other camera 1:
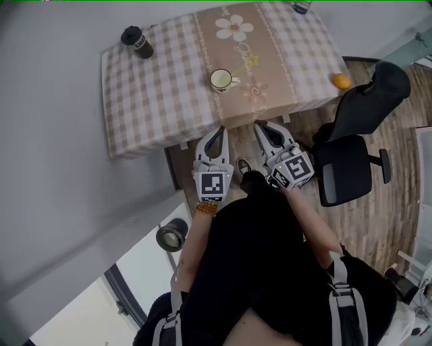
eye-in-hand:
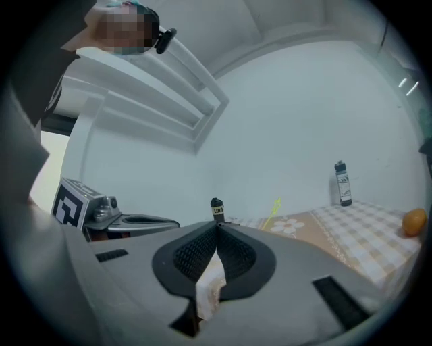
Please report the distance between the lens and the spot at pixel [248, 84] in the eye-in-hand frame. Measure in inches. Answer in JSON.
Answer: {"result_in": 33.2}
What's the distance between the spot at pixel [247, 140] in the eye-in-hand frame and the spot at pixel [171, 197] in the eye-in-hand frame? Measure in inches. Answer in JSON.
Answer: {"result_in": 30.7}
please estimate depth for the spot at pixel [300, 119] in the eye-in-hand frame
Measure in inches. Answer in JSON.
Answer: {"result_in": 23.0}
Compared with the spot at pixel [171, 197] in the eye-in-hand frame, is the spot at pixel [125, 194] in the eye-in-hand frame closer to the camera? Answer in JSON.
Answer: {"result": true}
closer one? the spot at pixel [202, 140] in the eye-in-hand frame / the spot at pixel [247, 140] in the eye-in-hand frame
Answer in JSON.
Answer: {"result": "spot at pixel [247, 140] in the eye-in-hand frame"}
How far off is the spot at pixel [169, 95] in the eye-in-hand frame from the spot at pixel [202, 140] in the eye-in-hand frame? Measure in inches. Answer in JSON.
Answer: {"result_in": 23.0}
